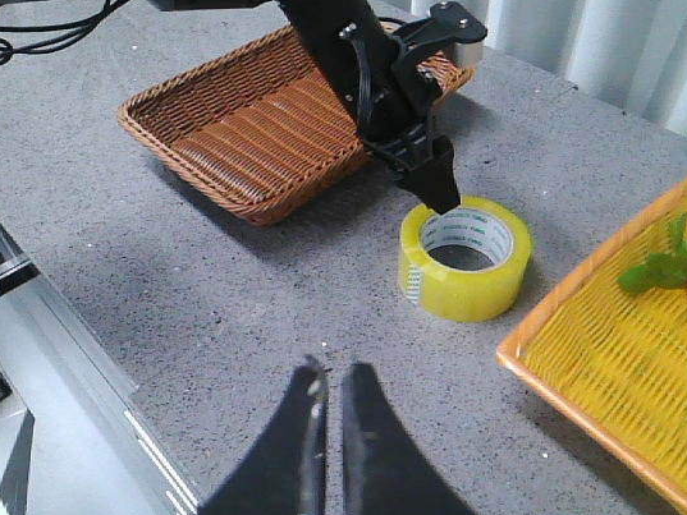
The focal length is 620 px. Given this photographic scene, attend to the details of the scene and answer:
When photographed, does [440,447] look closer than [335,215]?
Yes

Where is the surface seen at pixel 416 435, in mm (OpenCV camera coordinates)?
(54, 132, 473)

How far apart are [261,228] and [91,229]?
174 mm

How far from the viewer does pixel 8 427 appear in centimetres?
59.6

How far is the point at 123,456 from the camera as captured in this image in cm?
136.5

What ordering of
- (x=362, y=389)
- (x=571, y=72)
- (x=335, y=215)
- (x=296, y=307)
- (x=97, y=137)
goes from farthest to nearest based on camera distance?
1. (x=571, y=72)
2. (x=97, y=137)
3. (x=335, y=215)
4. (x=296, y=307)
5. (x=362, y=389)

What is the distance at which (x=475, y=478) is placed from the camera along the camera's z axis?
450mm

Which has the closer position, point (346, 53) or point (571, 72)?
point (346, 53)

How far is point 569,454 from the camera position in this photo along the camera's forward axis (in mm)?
459

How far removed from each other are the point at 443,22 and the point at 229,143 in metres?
0.312

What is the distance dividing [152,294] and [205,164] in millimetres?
176

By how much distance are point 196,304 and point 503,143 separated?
15.29 inches

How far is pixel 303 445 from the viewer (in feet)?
0.279

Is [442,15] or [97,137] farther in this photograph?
[97,137]

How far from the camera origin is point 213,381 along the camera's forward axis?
50.8 centimetres

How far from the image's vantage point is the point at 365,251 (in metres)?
0.603

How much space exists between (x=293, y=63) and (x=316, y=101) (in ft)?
0.226

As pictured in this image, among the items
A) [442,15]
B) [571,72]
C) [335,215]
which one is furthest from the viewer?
[571,72]

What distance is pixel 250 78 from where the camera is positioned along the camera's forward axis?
2.462ft

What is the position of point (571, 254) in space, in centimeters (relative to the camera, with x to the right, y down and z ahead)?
(21.3, -0.3, 59.4)

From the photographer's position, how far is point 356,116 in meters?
0.475

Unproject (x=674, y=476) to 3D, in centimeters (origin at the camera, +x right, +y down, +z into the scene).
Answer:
(22.4, 14.7, 43.7)

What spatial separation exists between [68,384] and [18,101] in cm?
88.8
